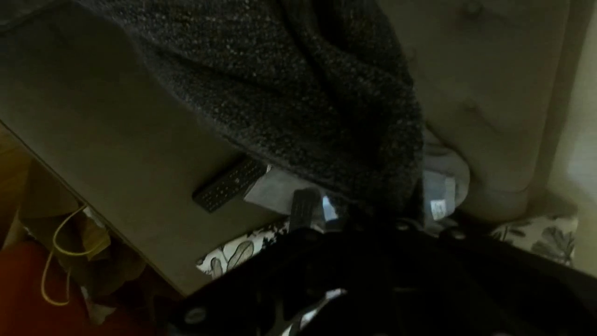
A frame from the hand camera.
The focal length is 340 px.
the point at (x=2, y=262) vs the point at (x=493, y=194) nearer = point at (x=493, y=194)
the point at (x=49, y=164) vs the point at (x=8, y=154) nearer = point at (x=49, y=164)
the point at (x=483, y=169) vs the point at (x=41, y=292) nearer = point at (x=483, y=169)
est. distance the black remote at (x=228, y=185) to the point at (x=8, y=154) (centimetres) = 73.4
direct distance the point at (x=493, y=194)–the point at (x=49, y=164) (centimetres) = 79.4
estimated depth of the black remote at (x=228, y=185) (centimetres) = 65.6
